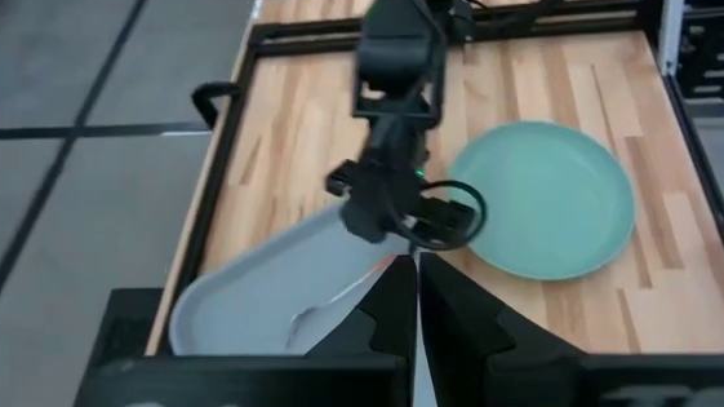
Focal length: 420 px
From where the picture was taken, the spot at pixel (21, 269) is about 174.1 cm away.
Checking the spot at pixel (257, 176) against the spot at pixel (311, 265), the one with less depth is the spot at pixel (311, 265).
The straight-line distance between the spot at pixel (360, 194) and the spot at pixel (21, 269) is 195.5 cm.
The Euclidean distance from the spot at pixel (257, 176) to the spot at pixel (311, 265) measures 19.4 cm.
